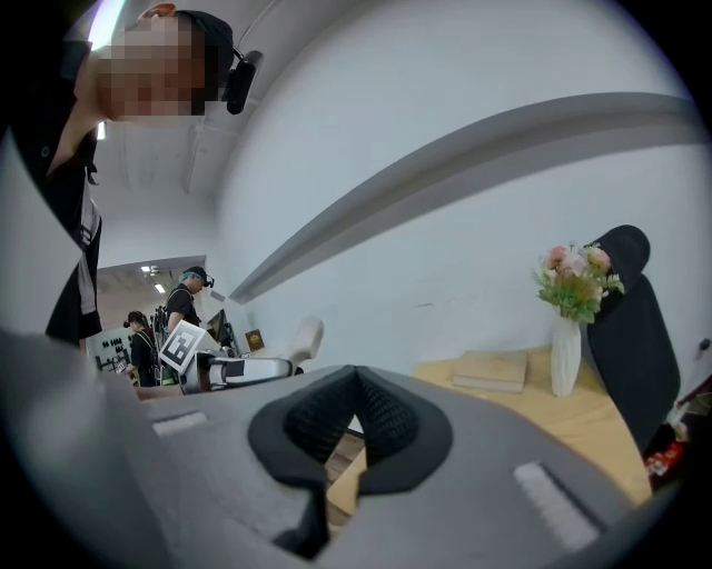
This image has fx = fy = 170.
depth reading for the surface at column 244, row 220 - 1295 millimetres
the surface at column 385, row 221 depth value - 731 millimetres
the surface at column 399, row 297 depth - 741 millimetres
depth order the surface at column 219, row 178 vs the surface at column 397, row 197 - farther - the surface at column 219, row 178
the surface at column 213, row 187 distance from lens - 1898 millimetres
